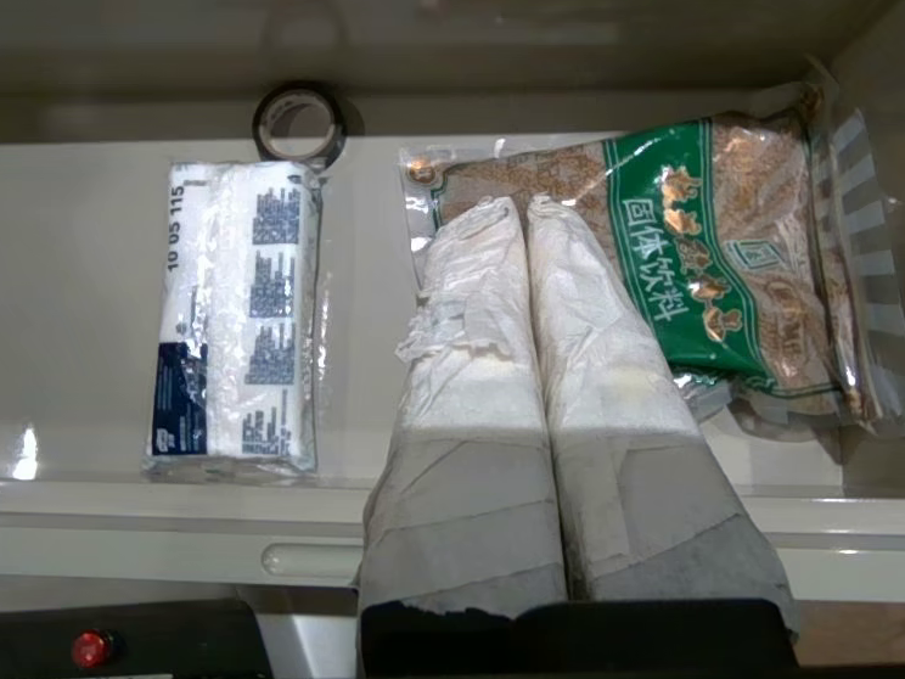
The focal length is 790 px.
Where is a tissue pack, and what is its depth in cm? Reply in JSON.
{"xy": [239, 319], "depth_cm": 46.6}
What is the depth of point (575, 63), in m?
0.485
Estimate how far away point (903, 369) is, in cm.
40.1
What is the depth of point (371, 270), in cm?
51.2
